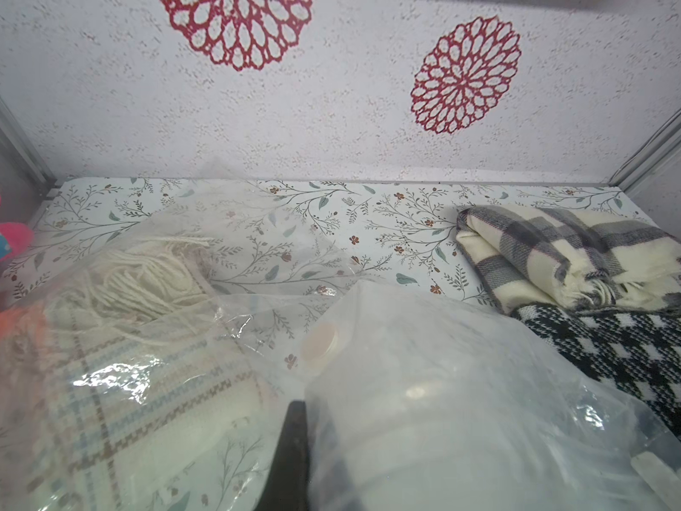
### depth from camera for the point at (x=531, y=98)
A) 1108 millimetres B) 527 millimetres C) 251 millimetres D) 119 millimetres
B

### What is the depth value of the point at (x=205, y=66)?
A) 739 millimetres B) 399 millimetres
B

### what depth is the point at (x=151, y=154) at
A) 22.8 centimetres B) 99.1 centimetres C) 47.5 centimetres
C

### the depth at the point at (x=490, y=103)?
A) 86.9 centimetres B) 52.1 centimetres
B

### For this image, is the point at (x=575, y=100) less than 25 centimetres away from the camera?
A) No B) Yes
A

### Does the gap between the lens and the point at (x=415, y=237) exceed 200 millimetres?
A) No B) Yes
B

